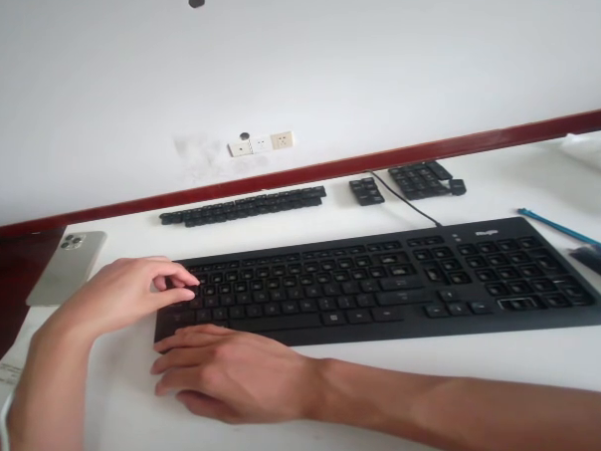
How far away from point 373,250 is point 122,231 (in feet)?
1.222

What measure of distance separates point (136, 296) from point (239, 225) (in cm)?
20.4

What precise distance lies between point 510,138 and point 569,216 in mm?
1175

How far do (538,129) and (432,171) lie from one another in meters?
1.179

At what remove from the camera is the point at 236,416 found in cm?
25.0

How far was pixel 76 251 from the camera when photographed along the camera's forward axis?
0.425 meters

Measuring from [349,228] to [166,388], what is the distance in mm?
303

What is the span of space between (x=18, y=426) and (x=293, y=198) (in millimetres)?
426

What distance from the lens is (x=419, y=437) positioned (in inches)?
9.32

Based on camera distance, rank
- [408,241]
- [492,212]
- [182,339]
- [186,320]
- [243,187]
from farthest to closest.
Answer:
[243,187] > [492,212] > [408,241] > [186,320] > [182,339]

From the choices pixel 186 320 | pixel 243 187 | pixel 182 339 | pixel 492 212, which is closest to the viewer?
pixel 182 339

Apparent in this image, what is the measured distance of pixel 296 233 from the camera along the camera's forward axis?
0.411 m

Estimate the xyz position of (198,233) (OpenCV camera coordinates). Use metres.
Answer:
(-0.150, 0.016, 0.431)

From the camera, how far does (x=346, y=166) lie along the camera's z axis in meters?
1.388

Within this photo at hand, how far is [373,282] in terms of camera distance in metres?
0.349

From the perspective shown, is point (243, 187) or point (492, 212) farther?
point (243, 187)

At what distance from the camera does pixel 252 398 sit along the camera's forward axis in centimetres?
24.4

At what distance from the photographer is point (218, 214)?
45.6 cm

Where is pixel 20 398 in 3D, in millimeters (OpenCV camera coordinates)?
(-219, 181, 199)

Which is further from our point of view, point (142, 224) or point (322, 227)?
point (142, 224)

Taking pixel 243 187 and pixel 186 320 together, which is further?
pixel 243 187

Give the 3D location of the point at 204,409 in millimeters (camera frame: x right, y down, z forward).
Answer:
(-84, 215, 258)

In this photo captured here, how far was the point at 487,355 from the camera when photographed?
28.7cm
